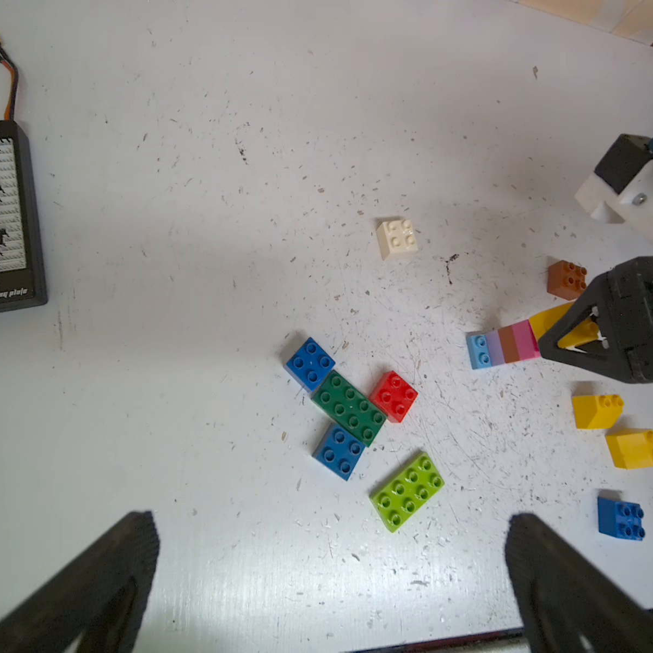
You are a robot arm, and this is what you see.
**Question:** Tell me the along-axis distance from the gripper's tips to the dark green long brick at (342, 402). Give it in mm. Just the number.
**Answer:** 191

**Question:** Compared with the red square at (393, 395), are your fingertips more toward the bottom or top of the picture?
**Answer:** bottom

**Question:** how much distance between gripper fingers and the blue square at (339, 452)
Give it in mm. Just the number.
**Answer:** 212

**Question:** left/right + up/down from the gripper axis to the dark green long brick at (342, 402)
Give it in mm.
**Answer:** right by 10 / down by 109

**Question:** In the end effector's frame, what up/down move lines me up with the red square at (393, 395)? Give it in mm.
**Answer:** down by 109

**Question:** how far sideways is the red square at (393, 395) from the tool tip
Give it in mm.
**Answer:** right by 55

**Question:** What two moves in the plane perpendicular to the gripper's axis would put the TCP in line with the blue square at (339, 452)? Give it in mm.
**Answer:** right by 6 / down by 136

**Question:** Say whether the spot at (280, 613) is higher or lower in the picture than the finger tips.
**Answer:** lower

